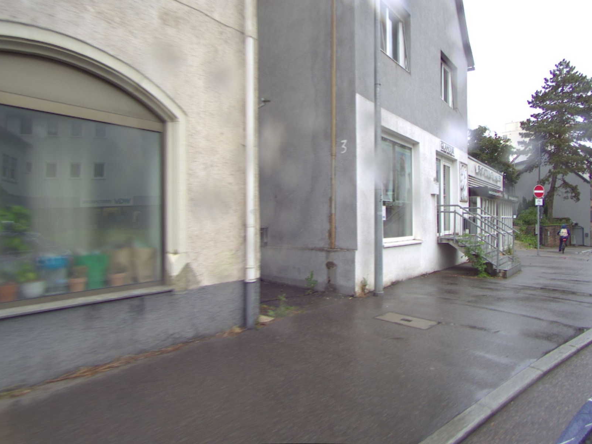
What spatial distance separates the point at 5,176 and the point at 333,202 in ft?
16.0

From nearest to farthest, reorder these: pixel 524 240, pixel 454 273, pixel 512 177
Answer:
1. pixel 454 273
2. pixel 524 240
3. pixel 512 177

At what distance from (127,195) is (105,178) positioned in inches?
10.4

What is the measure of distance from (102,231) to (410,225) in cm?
728

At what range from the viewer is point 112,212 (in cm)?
387

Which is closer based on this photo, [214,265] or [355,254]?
[214,265]

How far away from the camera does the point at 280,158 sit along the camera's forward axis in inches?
304

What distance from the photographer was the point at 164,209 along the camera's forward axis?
13.7 feet

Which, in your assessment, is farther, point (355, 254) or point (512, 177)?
point (512, 177)

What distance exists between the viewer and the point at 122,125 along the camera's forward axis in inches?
153

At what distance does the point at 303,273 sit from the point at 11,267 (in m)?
4.82

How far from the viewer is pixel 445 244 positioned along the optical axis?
10.5 meters

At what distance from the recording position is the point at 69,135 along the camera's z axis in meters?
3.79

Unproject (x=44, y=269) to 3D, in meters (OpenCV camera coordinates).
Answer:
(-2.33, 0.42, 3.48)

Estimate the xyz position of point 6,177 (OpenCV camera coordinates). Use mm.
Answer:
(-2567, -378, 3326)

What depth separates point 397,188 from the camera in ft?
28.2

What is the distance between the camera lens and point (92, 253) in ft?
12.3

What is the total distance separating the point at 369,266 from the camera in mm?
6967

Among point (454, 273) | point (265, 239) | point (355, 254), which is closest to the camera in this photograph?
point (355, 254)

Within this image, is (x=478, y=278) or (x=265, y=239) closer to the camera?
(x=265, y=239)

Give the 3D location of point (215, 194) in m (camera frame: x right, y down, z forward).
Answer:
(-0.96, -0.32, 4.43)

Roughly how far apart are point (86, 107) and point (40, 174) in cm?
76

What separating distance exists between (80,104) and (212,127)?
54.0 inches
